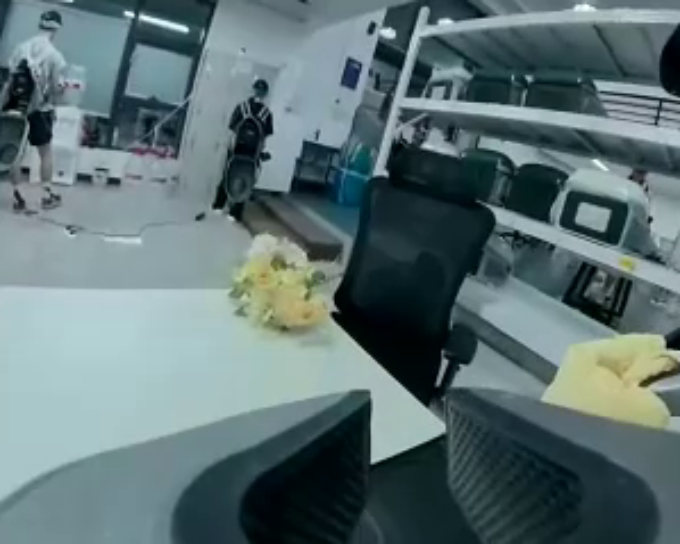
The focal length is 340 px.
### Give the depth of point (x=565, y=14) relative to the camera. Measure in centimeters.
About 96.1 cm

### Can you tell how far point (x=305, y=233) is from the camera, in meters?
About 3.390 m

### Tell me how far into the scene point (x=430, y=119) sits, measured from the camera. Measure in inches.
About 76.9 in

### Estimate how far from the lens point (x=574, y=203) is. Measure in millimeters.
About 1012 mm

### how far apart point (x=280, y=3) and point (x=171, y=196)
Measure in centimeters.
About 282.2 cm

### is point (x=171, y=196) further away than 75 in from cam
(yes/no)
Yes

